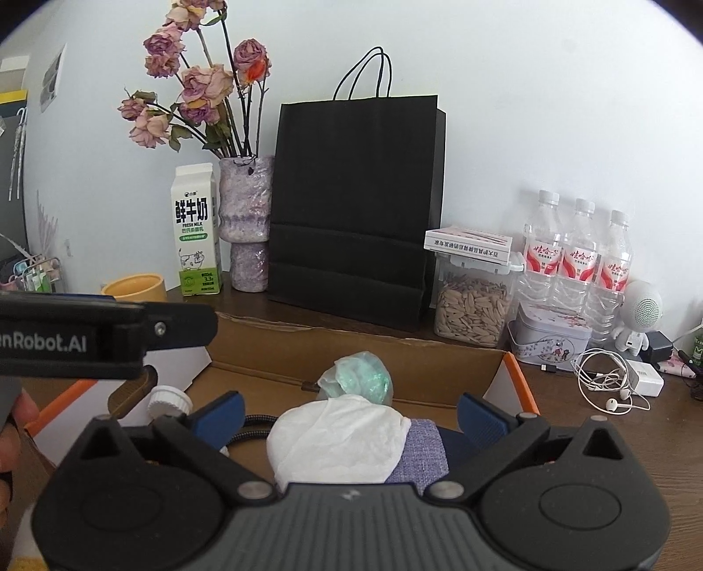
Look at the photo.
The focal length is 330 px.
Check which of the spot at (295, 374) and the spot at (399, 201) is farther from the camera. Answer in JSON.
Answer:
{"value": "spot at (399, 201)"}
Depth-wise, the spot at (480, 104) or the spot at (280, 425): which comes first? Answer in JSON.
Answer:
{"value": "spot at (280, 425)"}
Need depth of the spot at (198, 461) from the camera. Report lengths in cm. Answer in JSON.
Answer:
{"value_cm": 6.2}
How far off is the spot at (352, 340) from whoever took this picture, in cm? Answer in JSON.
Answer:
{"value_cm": 29.4}
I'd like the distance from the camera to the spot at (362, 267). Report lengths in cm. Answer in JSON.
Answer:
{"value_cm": 46.0}
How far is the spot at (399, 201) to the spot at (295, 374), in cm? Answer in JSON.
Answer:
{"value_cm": 25.4}
